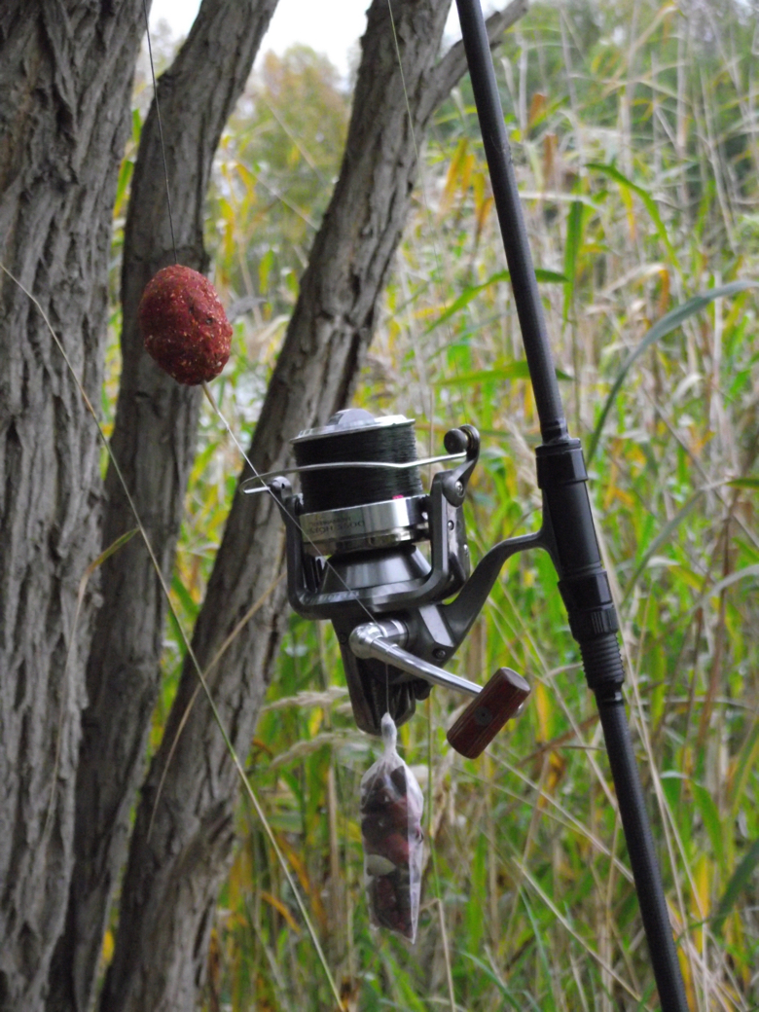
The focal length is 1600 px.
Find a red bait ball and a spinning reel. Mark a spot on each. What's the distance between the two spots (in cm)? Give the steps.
Red bait ball: at (184, 325), depth ≈ 65.0 cm
Spinning reel: at (391, 568), depth ≈ 68.6 cm
Gap across the image ≈ 13.2 cm
Depth gap = 68.6 − 65.0 = 3.6 cm
Straight-line distance = √(gap across the image² + depth gap²) = √(13.2² + 3.6²) = 13.7 cm
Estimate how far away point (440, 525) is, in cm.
68.0
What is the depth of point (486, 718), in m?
0.627
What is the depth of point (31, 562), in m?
0.877
